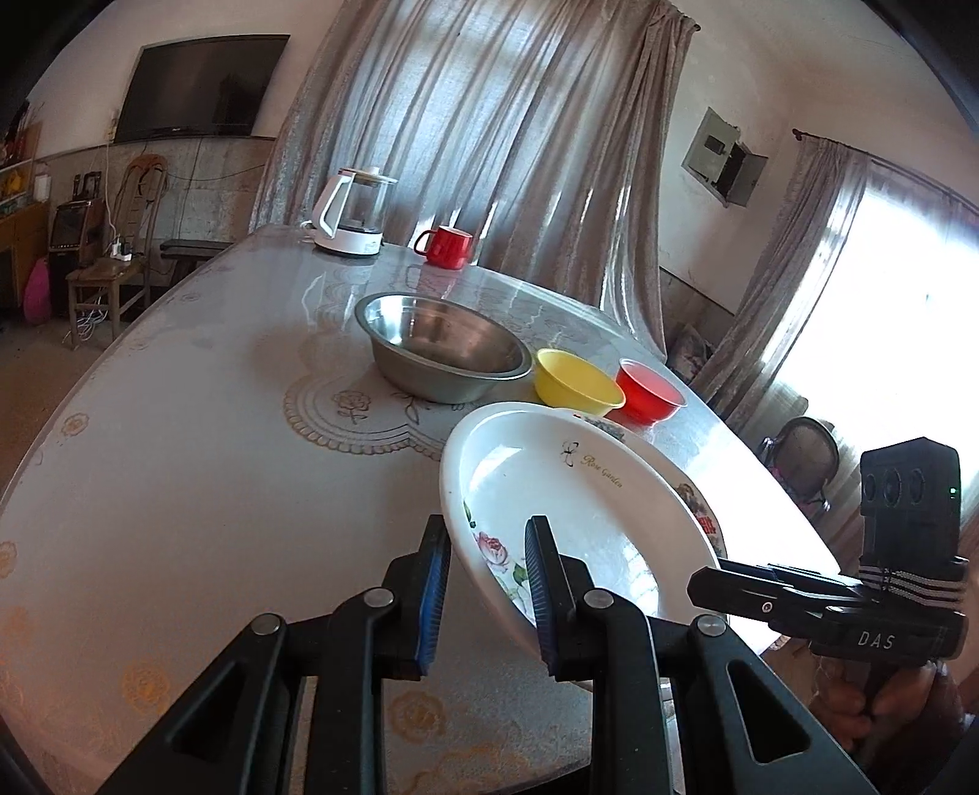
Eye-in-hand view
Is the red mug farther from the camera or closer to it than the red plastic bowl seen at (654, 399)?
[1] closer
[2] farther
[2]
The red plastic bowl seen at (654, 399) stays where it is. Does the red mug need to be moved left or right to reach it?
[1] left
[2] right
[2]
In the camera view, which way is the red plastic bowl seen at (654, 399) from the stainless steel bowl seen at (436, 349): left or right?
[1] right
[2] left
[1]
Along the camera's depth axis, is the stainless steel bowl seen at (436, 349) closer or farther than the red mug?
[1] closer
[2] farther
[1]
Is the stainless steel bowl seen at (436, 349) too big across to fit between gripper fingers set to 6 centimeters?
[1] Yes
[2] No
[1]
